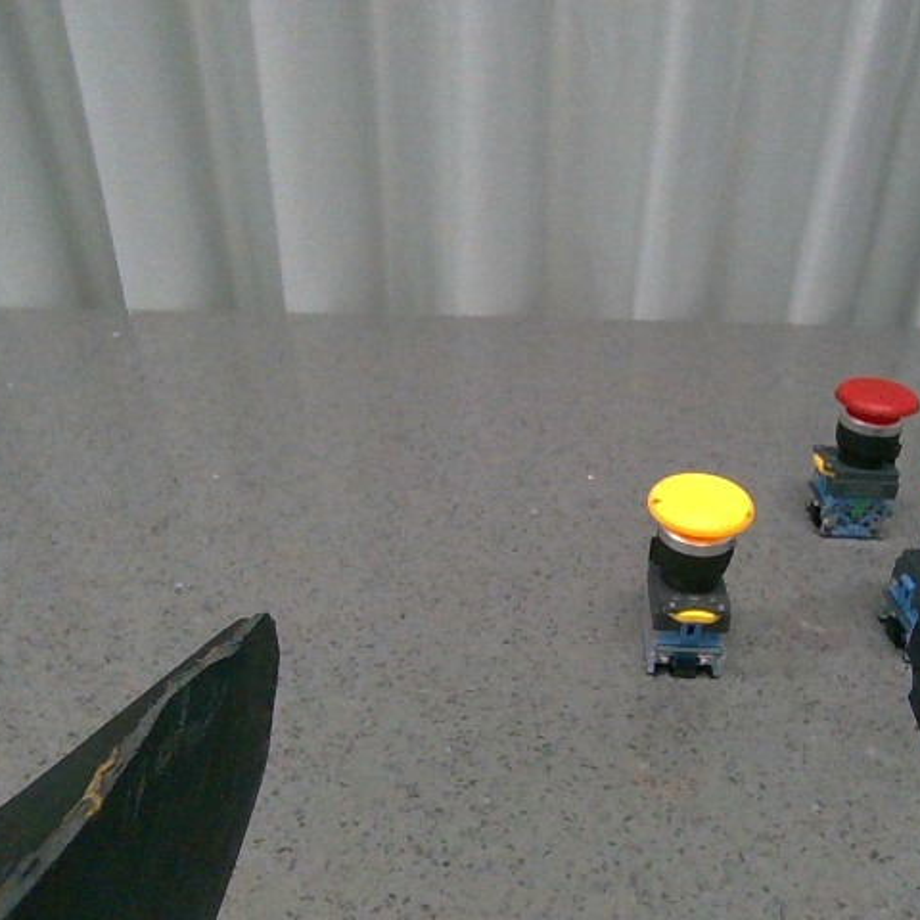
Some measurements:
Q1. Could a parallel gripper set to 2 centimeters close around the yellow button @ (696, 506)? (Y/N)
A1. N

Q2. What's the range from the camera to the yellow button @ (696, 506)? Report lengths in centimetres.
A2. 27.4 centimeters

